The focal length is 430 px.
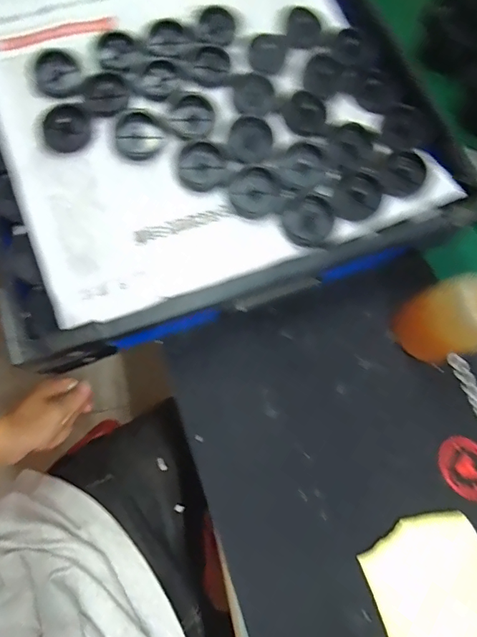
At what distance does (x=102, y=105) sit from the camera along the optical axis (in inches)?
15.68

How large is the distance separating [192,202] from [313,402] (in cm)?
22.1

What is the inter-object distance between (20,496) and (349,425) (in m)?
0.384

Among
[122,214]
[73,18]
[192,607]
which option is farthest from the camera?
[192,607]

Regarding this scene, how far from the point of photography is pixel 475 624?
15.54 inches

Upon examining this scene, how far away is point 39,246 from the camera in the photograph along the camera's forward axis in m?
0.354

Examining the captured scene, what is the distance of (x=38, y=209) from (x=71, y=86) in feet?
0.468

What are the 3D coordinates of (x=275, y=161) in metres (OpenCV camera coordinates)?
(0.034, -0.153, 0.414)

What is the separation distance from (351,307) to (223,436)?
0.180 m

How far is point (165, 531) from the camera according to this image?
528 mm

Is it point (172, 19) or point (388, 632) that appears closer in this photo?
point (388, 632)

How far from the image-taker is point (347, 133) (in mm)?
432

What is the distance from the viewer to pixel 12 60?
395mm

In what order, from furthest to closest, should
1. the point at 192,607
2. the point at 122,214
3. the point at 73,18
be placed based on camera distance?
1. the point at 192,607
2. the point at 73,18
3. the point at 122,214

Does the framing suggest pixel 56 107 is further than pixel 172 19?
No

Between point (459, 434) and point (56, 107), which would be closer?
point (56, 107)

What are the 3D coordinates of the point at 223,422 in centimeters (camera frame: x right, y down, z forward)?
(-1.6, 9.4, 40.5)

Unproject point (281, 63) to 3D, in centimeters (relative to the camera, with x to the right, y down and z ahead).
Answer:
(4.3, -26.9, 44.5)

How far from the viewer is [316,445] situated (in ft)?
1.377

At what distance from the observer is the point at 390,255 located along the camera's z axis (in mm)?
465

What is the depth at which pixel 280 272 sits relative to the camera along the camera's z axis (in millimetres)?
381

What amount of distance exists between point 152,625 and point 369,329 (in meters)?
0.400

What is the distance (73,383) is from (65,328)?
19.5 centimetres
